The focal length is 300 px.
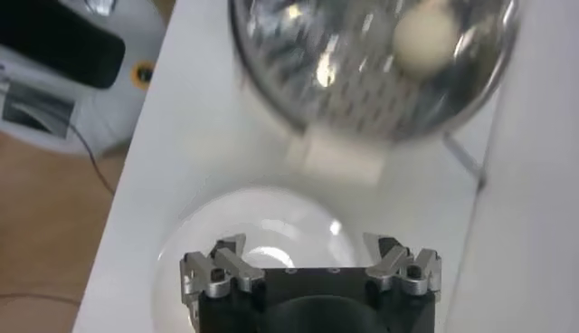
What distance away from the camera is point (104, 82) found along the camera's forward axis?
787mm

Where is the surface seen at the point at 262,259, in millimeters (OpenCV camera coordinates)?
(-44, 132, 453)

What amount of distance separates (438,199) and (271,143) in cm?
32.0

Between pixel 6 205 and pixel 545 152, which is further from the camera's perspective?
pixel 6 205

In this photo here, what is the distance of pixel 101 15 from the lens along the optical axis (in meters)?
0.840

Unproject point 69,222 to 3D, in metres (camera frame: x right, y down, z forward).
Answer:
(-0.869, 0.195, 1.151)

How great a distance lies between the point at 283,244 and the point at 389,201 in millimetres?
200

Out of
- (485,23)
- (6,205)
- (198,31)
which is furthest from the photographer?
(6,205)

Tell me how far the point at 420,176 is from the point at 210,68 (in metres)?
0.398

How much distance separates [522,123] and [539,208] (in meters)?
0.171

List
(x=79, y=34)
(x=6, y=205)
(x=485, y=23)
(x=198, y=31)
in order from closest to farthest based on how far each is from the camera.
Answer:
(x=485, y=23) < (x=198, y=31) < (x=79, y=34) < (x=6, y=205)

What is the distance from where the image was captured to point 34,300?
1142 mm

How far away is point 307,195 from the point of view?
0.480 metres

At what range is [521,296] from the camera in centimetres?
46.1

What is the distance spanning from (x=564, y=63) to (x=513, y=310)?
1.416ft

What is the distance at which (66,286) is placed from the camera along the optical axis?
3.803 feet

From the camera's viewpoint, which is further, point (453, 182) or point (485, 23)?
point (453, 182)

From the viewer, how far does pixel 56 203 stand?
45.30 inches

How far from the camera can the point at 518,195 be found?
51.3 cm

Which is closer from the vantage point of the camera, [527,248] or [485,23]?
[485,23]

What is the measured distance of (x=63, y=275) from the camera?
3.798 feet

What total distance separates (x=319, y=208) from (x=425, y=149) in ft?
0.726

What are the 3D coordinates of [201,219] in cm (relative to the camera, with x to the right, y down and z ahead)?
(-13.4, 7.0, 43.9)
